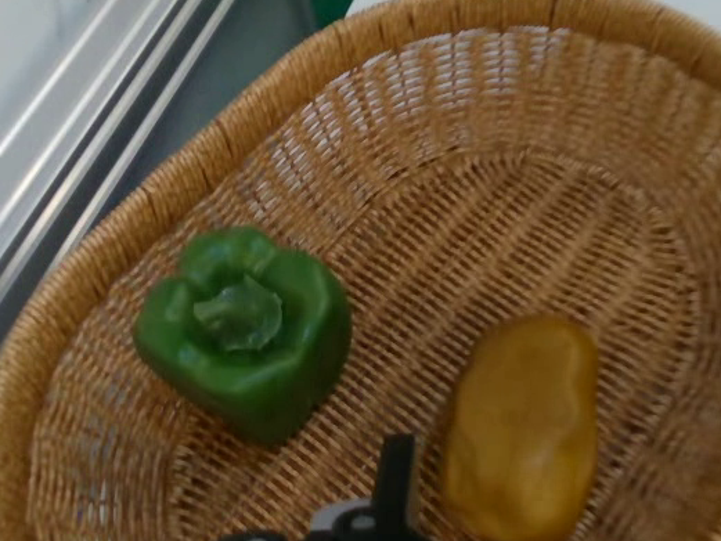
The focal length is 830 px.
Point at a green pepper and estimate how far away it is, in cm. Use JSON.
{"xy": [248, 328], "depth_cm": 30.9}
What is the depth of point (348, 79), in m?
0.394
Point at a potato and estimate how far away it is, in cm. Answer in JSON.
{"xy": [525, 432], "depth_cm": 29.6}
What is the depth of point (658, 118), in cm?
39.8
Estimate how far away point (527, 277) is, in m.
0.390
